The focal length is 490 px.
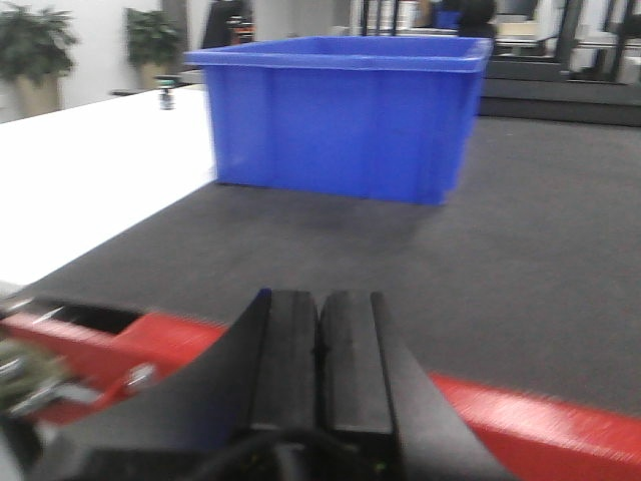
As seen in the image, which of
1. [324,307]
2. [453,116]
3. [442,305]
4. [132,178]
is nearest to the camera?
[324,307]

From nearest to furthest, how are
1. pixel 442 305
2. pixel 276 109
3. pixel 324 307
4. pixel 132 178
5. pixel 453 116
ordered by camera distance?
pixel 324 307, pixel 442 305, pixel 453 116, pixel 276 109, pixel 132 178

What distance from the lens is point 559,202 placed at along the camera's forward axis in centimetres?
62.3

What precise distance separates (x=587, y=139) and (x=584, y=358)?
0.730 meters

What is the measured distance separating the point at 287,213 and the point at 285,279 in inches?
5.66

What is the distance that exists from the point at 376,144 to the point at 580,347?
0.963 ft

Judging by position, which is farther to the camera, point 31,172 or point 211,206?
point 31,172

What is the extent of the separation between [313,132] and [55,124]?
29.16 inches

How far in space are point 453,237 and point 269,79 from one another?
0.278 m

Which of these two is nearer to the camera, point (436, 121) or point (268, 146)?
point (436, 121)

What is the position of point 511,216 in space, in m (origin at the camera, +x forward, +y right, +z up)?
(0.576, 0.235, 0.003)

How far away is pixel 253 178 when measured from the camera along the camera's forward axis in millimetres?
601

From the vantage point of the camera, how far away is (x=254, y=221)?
0.550 m

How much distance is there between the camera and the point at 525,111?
1105 millimetres

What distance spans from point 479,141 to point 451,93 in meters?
0.430

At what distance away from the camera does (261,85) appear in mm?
591

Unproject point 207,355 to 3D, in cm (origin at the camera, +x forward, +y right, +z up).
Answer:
(9.4, -1.9, -2.6)

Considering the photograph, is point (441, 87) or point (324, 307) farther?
point (441, 87)

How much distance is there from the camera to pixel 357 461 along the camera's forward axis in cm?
7.1

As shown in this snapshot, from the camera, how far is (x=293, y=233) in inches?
20.44

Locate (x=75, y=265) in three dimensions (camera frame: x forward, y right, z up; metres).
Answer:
(0.473, -0.221, -0.043)

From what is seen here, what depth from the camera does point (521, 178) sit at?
2.334 feet

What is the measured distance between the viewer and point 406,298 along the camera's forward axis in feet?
1.331
